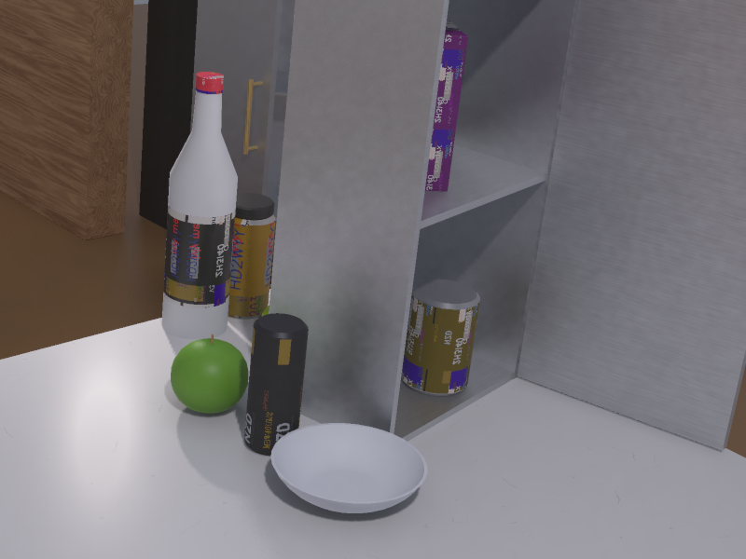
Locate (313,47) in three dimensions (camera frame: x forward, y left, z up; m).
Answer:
(1.303, 0.056, 0.221)

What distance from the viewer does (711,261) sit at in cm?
140.2

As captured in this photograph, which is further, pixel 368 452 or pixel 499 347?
pixel 499 347

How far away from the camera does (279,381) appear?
1313 millimetres

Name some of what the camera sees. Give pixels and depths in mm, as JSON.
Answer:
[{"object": "bottle", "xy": [200, 223], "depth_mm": 1519}, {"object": "bowl", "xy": [349, 467], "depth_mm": 1337}]

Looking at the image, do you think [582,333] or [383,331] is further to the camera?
[582,333]

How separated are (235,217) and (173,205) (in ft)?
0.30

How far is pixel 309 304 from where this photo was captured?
1389mm

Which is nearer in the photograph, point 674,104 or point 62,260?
point 674,104

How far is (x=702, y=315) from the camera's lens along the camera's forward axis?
1423mm

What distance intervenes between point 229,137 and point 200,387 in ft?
5.57

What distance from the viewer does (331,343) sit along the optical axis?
1.38 metres

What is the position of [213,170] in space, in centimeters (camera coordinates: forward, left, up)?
(150.6, 17.6, 12.0)

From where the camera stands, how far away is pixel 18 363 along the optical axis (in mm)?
1472

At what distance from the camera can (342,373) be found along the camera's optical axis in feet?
4.54

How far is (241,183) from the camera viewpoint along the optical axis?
301.3 cm

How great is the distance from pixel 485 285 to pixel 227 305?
29.9 cm

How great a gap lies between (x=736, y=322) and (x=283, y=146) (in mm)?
495
